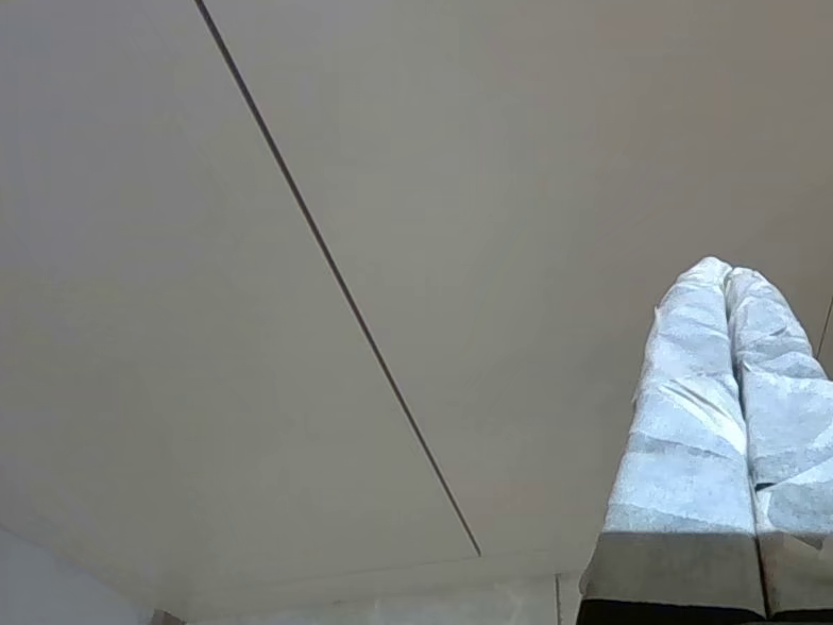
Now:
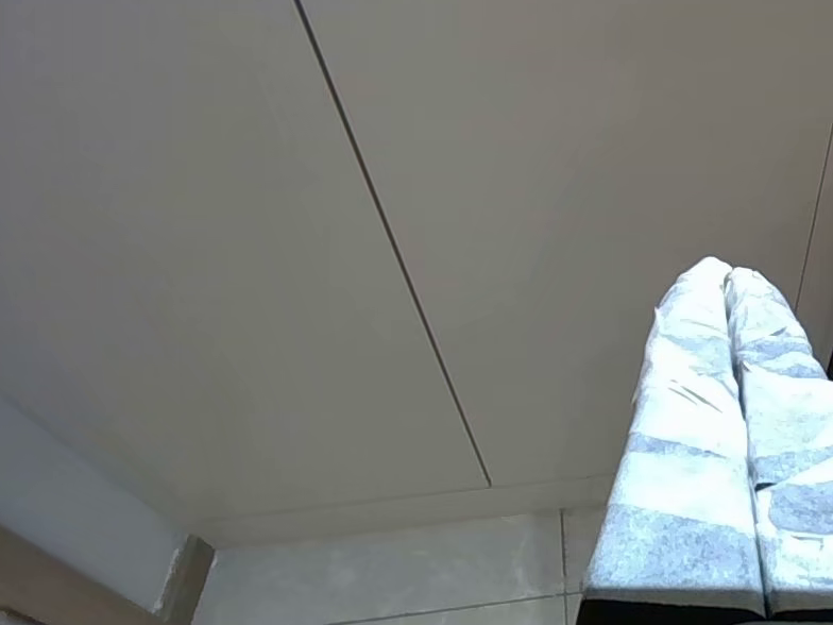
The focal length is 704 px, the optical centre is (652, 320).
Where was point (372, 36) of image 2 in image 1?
[330, 118]
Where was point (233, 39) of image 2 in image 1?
[166, 124]
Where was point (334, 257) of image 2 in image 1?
[298, 344]
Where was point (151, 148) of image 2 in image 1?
[79, 240]
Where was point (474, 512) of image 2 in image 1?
[463, 580]
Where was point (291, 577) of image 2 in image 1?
out of view
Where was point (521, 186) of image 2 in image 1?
[507, 269]
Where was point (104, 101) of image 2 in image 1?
[18, 192]
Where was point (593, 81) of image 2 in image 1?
[588, 160]
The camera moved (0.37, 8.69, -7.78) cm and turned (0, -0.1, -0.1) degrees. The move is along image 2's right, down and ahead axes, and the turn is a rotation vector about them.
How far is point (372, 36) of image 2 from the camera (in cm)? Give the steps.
Match in image 1: (330, 118)
Lens distortion: small
Corrected for the turn = (330, 118) rotated by (0, 0.1, 0.1) degrees = (332, 118)
Shift in y = 118 - 36 = 82 px
Pixels from centre = 118 - 320 = -202 px
Depth = (focal length * move down - pixels from centre * move ahead) / shift = (704 * 8.69 - (-202) * (-7.78)) / 82 = (6117.76 - 1571.56) / 82 = 4546.2 / 82 = 55.4 cm
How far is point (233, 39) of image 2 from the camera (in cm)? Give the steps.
Match in image 1: (166, 124)
Lens distortion: small
Corrected for the turn = (166, 124) rotated by (0, 0.1, 0.1) degrees = (168, 123)
Shift in y = 123 - 39 = 84 px
Pixels from centre = 123 - 320 = -197 px
Depth = (focal length * move down - pixels from centre * move ahead) / shift = (704 * 8.69 - (-197) * (-7.78)) / 84 = (6117.76 - 1532.66) / 84 = 4585.1 / 84 = 54.6 cm
